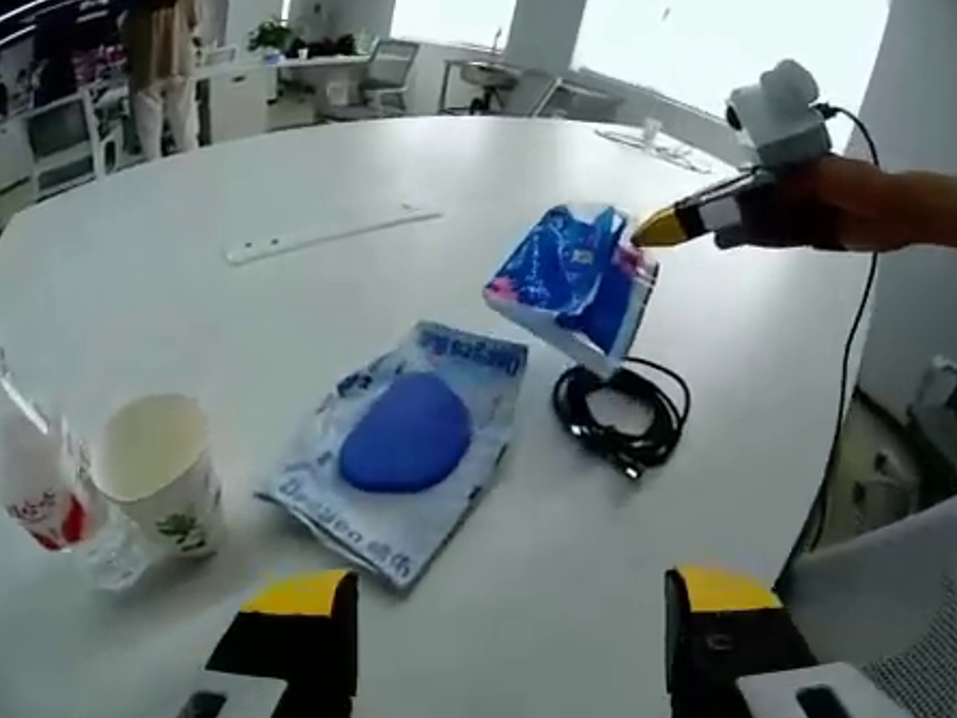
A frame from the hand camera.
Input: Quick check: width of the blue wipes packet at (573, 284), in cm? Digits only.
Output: 10.3
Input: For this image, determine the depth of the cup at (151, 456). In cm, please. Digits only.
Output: 18.8
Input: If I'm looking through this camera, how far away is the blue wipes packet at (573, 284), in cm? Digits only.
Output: 30.9
